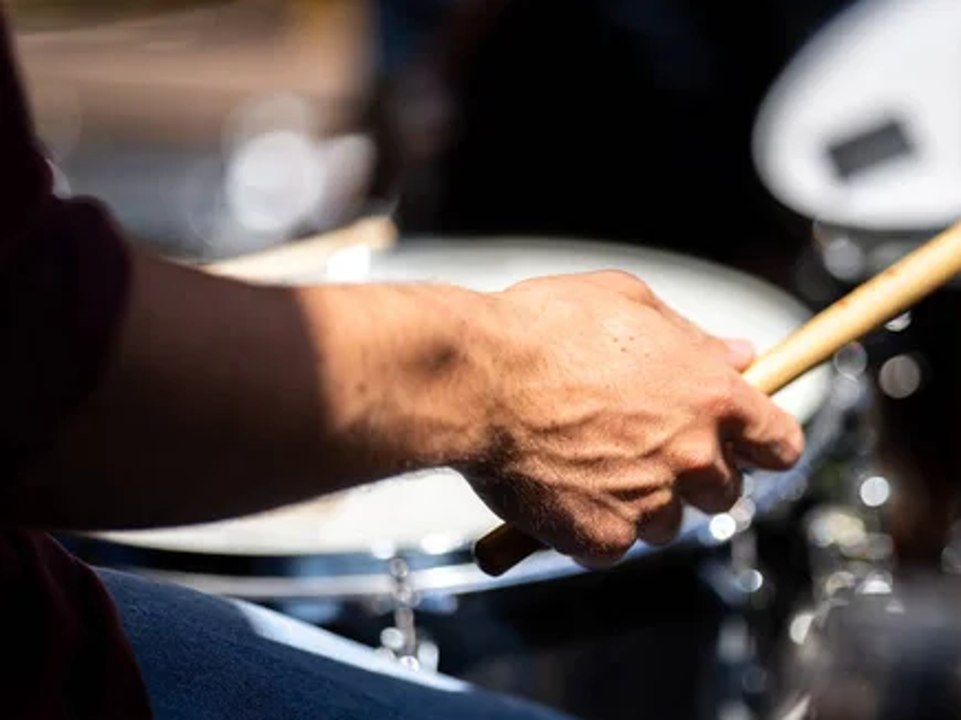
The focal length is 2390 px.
Q1. camera to the wooden drumstick at column 842, row 323 distance pls
A1. Depth: 0.856 metres.

Q2. Depth reading at the drum head at column 449, row 491?
A2. Its depth is about 1.110 metres.

Q3. Distance of the drum lug at column 405, row 623 from camera < 0.4 metres?
A3. no

